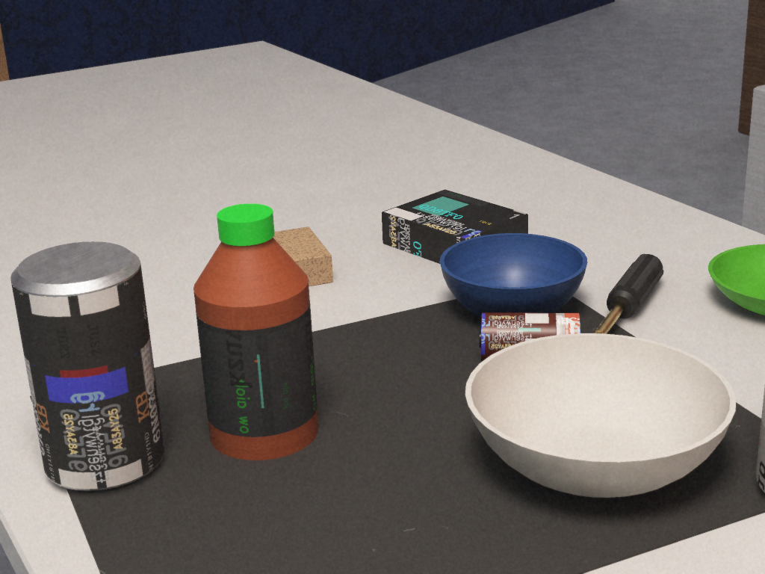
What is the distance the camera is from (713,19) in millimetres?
5080

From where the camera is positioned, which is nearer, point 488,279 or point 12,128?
point 488,279

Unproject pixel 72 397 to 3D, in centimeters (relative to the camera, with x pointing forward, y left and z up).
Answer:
(62.0, 15.9, -5.7)

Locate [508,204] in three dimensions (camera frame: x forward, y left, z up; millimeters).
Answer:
(1042, -109, 71)

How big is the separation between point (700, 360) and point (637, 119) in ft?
10.507

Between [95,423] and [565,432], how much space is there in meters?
0.257

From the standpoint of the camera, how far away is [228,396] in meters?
0.659

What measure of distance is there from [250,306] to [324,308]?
0.226 m

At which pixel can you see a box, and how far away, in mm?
(446, 223), 927 mm

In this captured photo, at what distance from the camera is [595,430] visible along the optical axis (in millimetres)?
679

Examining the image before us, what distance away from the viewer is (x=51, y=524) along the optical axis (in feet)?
2.048

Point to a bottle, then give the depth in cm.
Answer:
(255, 341), 64.2 cm

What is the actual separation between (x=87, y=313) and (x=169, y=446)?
0.389 feet

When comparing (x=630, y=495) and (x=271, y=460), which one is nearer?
(x=630, y=495)

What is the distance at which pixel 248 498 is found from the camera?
0.637 metres

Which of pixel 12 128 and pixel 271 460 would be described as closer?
pixel 271 460

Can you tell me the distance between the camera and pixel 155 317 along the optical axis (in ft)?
2.807

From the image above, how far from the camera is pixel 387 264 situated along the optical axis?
928 millimetres

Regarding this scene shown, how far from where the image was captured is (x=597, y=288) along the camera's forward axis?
2.862 ft
